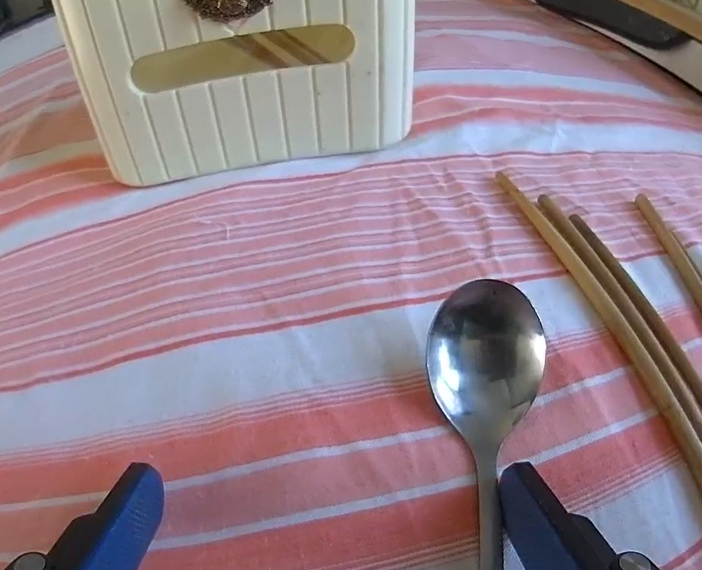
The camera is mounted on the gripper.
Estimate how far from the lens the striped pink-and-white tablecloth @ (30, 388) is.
Around 5.0 inches
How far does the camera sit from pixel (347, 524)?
Around 4.0 inches
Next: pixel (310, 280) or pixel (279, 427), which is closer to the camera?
Pixel (279, 427)
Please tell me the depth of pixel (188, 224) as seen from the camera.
Around 7.1 inches
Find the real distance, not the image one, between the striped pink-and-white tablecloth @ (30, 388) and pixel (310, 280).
Around 4.2 inches
